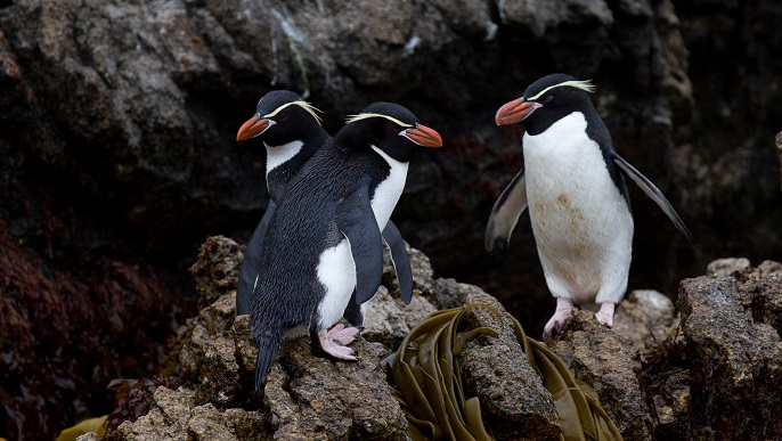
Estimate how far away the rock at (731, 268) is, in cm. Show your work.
Edges: (706, 269), (750, 264)
Real span ≈ 27.1 cm
Apparent span = sqrt((750 - 706)^2 + (269 - 264)^2) = 44 px
Focal length ≈ 2060 px
Distance from the camera = focal length * real span / apparent span = 2060 * 27.1 / 44 = 1268.8 cm
